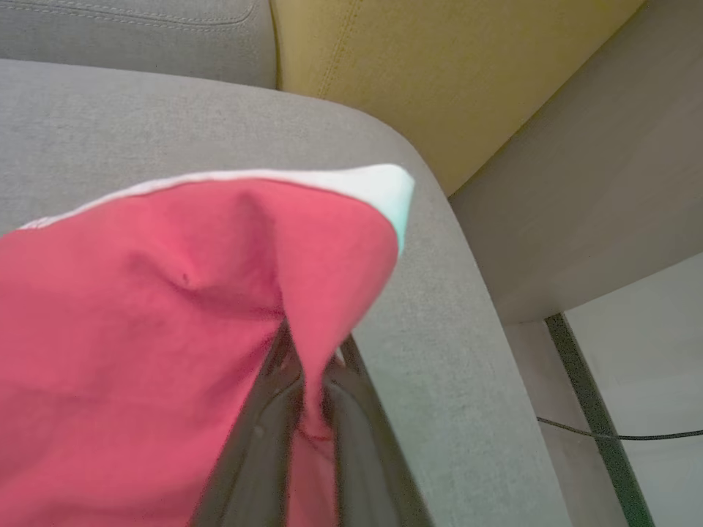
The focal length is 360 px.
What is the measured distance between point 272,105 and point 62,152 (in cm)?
15.7

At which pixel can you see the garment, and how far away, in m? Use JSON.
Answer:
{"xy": [132, 352], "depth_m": 0.132}

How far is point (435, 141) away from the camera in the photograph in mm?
459

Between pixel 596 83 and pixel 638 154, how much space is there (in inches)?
3.66

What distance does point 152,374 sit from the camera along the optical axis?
0.430ft

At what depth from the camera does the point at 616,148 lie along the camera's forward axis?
42.3 cm

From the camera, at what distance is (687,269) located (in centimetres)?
59.3

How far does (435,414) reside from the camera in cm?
19.4

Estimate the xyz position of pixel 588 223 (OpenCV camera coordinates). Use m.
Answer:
(0.276, -0.046, 0.457)

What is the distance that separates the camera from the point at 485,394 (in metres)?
0.218

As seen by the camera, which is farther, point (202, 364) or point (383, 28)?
point (383, 28)

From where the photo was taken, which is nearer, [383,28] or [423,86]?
[383,28]

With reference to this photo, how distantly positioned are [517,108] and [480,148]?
63 millimetres

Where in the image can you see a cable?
[644, 438]

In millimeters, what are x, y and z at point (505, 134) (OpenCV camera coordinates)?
(193, -162, 492)

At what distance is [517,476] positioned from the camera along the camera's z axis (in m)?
0.199

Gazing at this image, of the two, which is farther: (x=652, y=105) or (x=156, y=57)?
(x=652, y=105)

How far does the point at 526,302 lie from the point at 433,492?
53.6 centimetres

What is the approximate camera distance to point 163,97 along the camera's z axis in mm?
244
